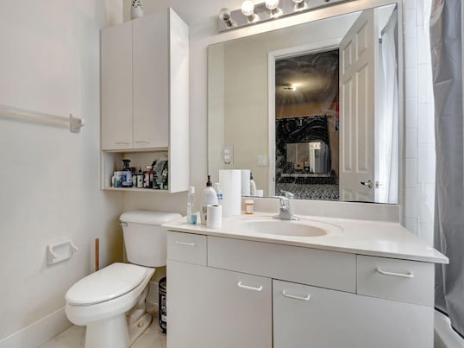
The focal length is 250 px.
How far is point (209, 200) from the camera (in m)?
1.305
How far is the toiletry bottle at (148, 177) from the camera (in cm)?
179.9
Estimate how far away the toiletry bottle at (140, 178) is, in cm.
182.6
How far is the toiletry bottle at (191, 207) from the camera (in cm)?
135.8
